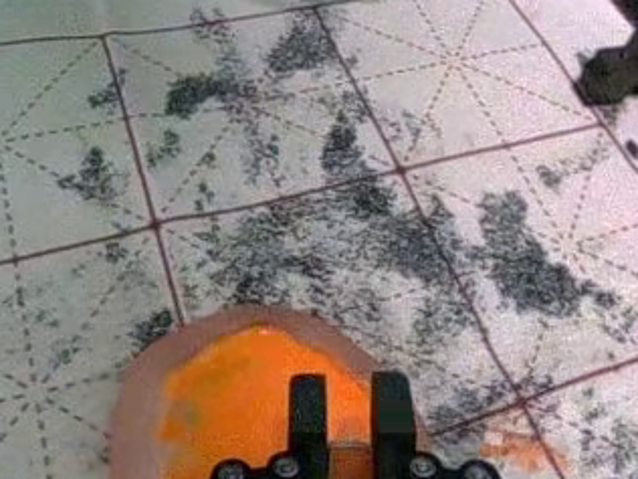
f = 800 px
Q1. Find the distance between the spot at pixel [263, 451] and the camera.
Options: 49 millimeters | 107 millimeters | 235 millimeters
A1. 235 millimeters

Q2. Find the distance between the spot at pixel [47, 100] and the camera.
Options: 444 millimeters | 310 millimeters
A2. 310 millimeters

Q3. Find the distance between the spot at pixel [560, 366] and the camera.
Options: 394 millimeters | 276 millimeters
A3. 276 millimeters

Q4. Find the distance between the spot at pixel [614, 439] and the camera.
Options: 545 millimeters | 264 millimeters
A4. 264 millimeters

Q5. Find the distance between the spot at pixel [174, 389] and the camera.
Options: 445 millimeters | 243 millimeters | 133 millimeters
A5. 243 millimeters

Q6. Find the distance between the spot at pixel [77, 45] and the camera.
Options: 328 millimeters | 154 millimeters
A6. 328 millimeters

